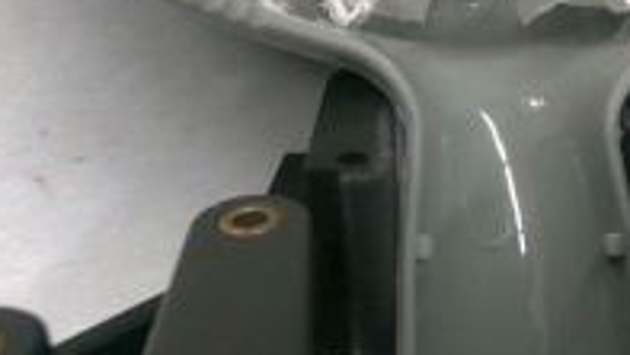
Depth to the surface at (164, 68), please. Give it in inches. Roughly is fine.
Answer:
I'd say 5 in.
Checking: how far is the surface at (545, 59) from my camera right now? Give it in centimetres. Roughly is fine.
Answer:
The depth is 10 cm.
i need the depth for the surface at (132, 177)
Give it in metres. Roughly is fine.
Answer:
Its depth is about 0.12 m.
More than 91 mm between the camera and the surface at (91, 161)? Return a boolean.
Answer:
True
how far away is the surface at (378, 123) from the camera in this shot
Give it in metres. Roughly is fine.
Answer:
Looks like 0.09 m.
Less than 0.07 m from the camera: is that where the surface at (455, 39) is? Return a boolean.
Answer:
False
